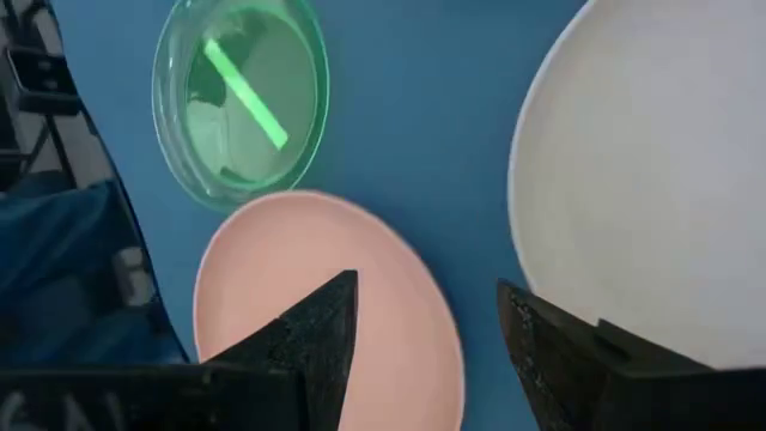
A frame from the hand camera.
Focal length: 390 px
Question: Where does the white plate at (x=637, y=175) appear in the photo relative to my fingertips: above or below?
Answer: The white plate at (x=637, y=175) appears above the fingertips in the photo.

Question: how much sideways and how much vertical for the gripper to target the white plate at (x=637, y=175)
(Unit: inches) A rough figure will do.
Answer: Right 4 inches; up 1 inch.

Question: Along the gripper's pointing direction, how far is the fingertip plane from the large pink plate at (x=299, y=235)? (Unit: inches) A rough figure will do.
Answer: 6 inches.

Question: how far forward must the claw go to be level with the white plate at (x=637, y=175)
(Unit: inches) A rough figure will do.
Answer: 3 inches.

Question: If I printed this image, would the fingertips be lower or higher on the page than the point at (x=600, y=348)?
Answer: The fingertips are higher in the image.

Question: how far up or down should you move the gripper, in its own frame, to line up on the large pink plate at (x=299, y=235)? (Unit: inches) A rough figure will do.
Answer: Shift 2 inches down.

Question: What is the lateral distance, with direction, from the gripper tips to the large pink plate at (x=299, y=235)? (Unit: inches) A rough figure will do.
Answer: Left 3 inches.

